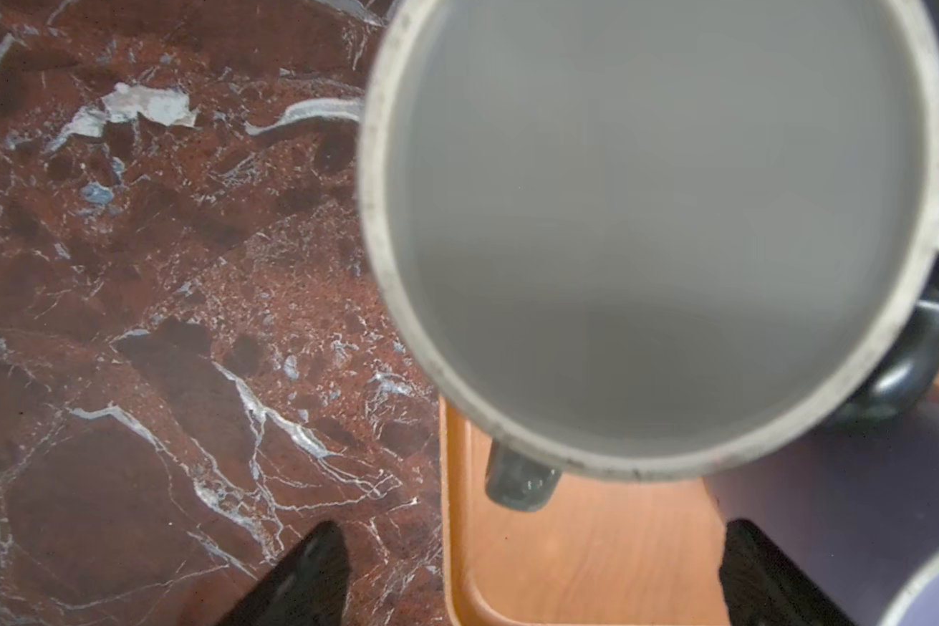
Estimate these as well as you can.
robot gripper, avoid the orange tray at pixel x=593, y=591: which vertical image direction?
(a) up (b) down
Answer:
a
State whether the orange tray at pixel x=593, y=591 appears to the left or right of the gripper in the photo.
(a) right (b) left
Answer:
a
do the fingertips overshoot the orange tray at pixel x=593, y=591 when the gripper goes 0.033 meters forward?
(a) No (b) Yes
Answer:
a
